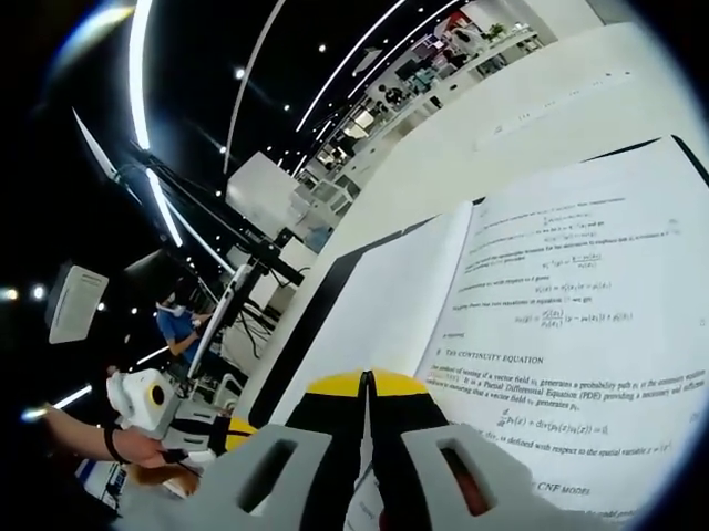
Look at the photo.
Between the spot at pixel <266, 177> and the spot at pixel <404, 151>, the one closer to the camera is the spot at pixel <404, 151>.
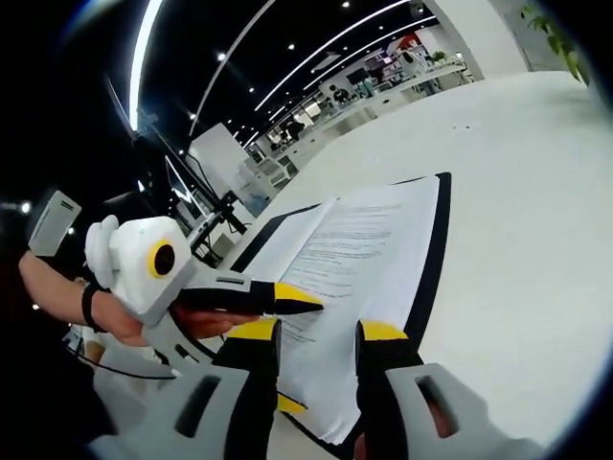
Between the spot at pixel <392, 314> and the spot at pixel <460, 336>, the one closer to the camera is the spot at pixel <460, 336>.
